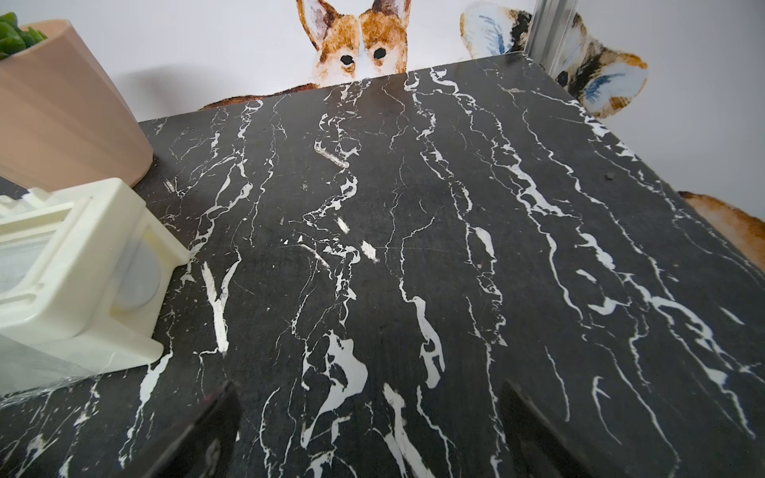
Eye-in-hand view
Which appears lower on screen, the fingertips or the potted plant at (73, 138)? the fingertips
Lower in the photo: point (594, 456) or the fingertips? point (594, 456)
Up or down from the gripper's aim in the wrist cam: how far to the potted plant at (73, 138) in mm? up: 59
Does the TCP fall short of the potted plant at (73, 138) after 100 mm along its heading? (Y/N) Y
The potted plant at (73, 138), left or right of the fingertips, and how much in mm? left: 267
